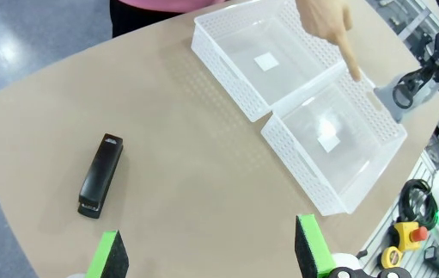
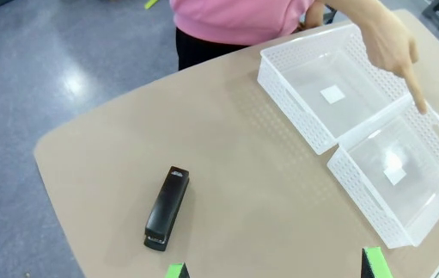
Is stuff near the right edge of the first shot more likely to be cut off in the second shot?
yes
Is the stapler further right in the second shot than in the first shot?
yes
